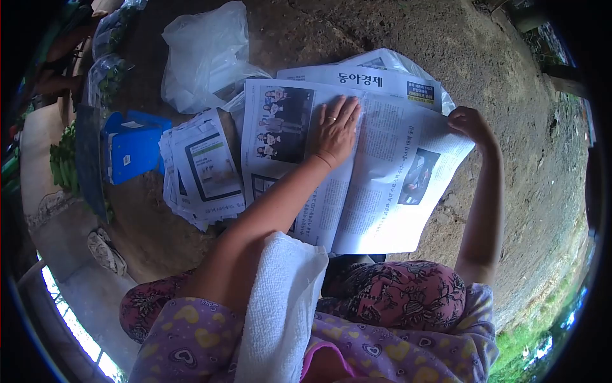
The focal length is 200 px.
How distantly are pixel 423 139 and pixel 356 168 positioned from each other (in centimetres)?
16.3

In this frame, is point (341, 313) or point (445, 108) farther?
point (445, 108)

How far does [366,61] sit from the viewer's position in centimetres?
34.3

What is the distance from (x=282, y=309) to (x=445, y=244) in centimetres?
59.9

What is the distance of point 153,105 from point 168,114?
0.378ft

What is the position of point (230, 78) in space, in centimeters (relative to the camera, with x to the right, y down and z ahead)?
(-17.4, -27.1, 38.7)

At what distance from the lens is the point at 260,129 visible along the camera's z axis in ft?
1.405

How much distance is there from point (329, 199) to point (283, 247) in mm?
227

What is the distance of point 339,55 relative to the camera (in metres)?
0.384

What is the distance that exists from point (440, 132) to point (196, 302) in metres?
0.488

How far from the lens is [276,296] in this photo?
17.0 centimetres

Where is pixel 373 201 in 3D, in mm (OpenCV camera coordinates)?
(156, 20, 419)

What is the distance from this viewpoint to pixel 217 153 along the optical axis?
19.17 inches

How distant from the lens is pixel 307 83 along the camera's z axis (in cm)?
38.3

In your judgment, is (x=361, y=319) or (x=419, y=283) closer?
(x=419, y=283)

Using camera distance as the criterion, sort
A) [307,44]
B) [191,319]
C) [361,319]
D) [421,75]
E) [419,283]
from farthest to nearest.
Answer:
[307,44]
[421,75]
[361,319]
[419,283]
[191,319]

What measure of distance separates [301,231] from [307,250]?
6.49 inches

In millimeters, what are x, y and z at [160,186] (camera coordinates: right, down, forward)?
(-512, -20, 565)

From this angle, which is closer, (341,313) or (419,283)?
(419,283)

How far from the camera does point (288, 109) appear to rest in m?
0.404

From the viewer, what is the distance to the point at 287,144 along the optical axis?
1.389ft

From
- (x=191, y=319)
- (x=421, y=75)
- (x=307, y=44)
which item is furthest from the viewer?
(x=307, y=44)

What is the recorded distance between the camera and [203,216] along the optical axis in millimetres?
569
